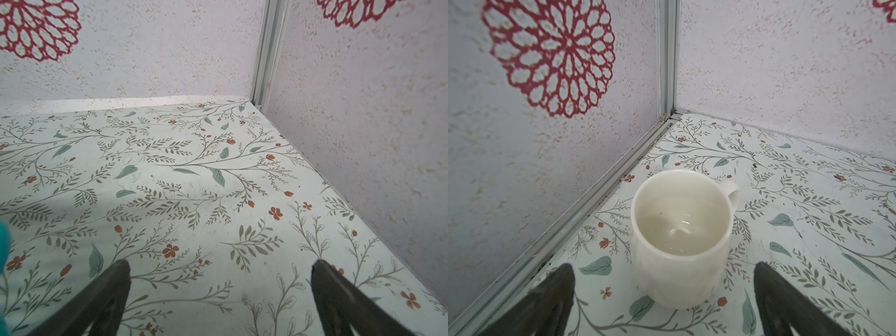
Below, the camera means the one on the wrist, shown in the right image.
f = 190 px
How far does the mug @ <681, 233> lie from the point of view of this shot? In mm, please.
Maybe 218 millimetres.
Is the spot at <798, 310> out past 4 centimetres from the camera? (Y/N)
Y
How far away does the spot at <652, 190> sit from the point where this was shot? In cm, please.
The camera is 16.9 centimetres from the spot at <652, 190>.
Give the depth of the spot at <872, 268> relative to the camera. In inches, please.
7.9 inches from the camera.
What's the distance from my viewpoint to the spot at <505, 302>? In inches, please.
It's about 7.4 inches away.
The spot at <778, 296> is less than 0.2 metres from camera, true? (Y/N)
Y
